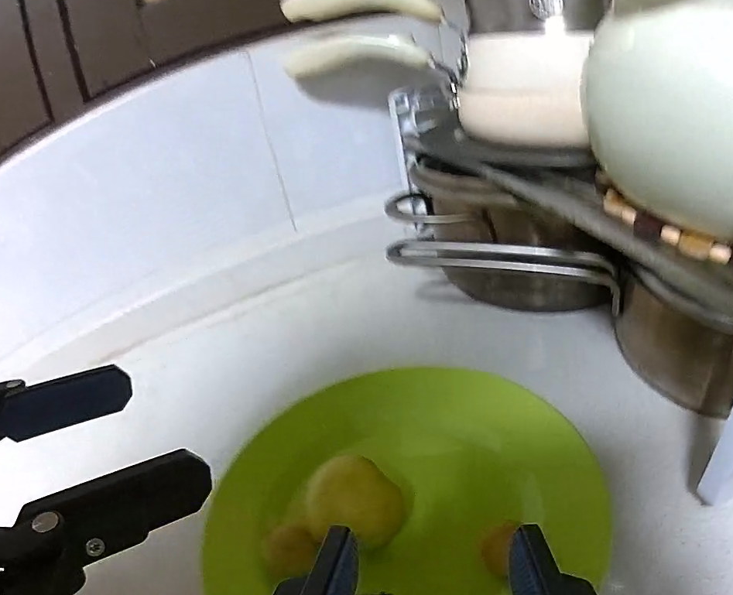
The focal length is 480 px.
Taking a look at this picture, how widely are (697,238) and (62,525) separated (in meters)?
0.252

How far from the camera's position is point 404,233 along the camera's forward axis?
524 mm

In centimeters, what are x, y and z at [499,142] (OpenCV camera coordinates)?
(9.2, -11.7, 33.0)

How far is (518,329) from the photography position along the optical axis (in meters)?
0.360

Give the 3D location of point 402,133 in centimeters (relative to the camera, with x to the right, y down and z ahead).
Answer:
(3.0, -16.1, 44.7)

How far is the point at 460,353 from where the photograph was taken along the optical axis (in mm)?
350

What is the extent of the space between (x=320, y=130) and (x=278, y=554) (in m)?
0.387

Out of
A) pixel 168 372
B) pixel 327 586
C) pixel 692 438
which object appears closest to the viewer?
pixel 327 586

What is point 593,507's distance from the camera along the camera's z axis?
0.196 metres

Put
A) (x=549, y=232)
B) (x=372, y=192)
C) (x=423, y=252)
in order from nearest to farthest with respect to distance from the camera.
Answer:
(x=549, y=232)
(x=423, y=252)
(x=372, y=192)

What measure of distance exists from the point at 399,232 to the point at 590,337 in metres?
0.250

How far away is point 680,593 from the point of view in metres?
0.158

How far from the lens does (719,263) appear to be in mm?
170

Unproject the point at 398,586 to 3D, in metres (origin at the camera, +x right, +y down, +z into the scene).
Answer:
(0.013, 0.139, 0.200)

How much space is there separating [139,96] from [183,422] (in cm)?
30.4

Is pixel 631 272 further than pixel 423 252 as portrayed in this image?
No

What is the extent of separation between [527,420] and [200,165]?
14.84 inches

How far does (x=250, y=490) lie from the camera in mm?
262

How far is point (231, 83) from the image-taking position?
1.361 ft

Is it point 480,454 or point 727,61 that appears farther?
point 480,454

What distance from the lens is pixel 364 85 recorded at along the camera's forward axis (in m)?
0.450

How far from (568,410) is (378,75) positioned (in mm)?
362

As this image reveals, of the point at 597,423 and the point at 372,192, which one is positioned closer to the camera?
the point at 597,423
